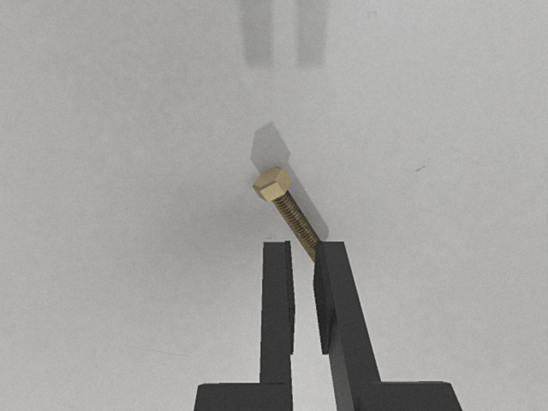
- estimated depth of the bolt at <278, 193>: 13 centimetres
- pixel <539, 89> camera depth: 13 centimetres
- additional distance pixel <47, 248> beyond pixel <128, 68>: 4 centimetres
- pixel <347, 282> camera distance: 9 centimetres
- distance camera to pixel <434, 101>: 13 centimetres
